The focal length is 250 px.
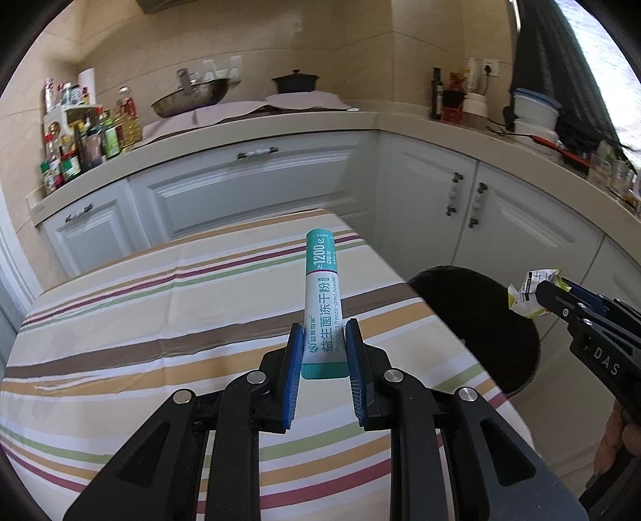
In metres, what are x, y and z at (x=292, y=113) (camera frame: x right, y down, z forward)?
(-0.094, -0.465, 0.624)

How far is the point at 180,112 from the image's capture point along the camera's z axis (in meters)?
0.606

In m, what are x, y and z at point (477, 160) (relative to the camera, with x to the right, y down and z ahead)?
(0.358, -0.252, 0.450)

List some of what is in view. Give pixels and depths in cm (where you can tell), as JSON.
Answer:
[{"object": "beige counter", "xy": [281, 124], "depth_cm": 59.7}, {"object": "counter stand bottles", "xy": [88, 140]}, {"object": "striped tablecloth", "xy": [160, 321], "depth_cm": 25.1}, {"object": "wrapper", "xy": [529, 293], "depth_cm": 14.7}, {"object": "bin", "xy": [481, 321], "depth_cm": 42.4}, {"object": "metal bowl", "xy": [192, 98], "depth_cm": 58.1}]

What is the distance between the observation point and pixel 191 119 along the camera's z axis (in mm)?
590

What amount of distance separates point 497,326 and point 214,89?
105.4 centimetres

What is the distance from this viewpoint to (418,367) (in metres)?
0.205

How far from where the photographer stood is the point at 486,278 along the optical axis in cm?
40.6

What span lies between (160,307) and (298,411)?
0.737 ft

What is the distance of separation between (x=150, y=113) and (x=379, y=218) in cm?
102.9

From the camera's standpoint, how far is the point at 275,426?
6.3 cm

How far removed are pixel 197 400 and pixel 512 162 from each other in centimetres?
56.5

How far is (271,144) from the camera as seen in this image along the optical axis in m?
0.629

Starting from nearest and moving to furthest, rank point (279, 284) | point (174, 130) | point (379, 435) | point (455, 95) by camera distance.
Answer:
point (379, 435) < point (279, 284) < point (174, 130) < point (455, 95)

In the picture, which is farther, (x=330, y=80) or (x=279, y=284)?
(x=330, y=80)

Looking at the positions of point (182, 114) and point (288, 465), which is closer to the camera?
point (288, 465)

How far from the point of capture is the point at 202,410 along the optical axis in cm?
6.1

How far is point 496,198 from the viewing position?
44.0cm
